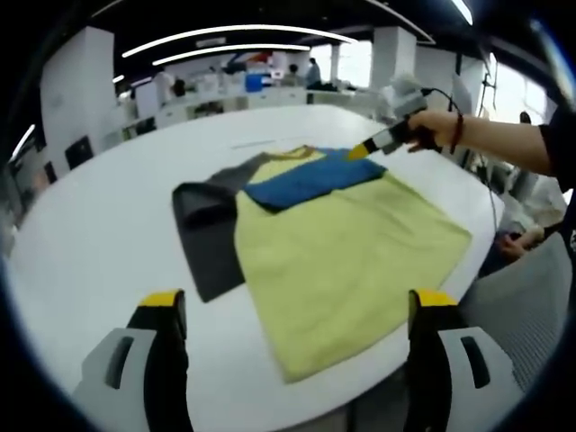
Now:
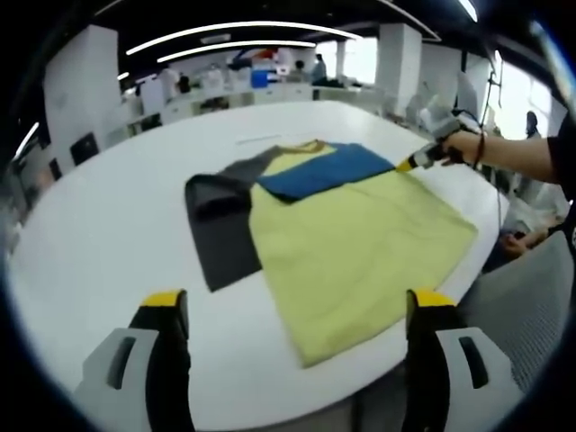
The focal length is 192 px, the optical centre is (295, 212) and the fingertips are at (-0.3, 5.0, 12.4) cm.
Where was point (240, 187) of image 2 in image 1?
[227, 196]
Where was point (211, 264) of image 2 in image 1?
[200, 274]
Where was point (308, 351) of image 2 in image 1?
[292, 367]
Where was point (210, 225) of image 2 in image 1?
[197, 234]
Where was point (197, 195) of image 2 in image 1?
[185, 204]
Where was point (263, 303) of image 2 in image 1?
[247, 318]
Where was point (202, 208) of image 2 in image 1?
[190, 217]
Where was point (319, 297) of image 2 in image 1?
[304, 311]
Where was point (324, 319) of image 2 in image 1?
[309, 334]
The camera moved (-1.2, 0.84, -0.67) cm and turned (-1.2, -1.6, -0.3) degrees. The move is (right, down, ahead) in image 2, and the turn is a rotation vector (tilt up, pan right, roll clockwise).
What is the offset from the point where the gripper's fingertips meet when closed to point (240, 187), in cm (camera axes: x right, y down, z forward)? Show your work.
Match in image 1: (227, 196)
Lens distortion: small
With the camera's turn undone = (227, 196) rotated by (1.2, 1.6, 0.3) degrees = (233, 192)
Shift in x = 233 − 240 = -7 px, too small to triangulate
Estimated depth ≈ 31.9 cm
Right of the camera ≈ -9.4 cm
Down from the camera ≈ -4.3 cm
From the fingertips = (right, down, depth) − fingertips = (-9.4, -4.3, 31.9) − (-0.3, 5.0, 12.4) = (-9.1, -9.3, 19.5) cm
Between the fingers? no
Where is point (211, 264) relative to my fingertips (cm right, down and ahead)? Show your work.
Match in image 1: (200, 274)
Lens distortion: too large to triangulate
Estimated depth ≈ 21.6 cm
Right of the camera ≈ -10.4 cm
Down from the camera ≈ 6.4 cm
From the fingertips = (right, down, depth) − fingertips = (-10.4, 6.4, 21.6) − (-0.3, 5.0, 12.4) = (-10.1, 1.4, 9.2) cm
Between the fingers? no
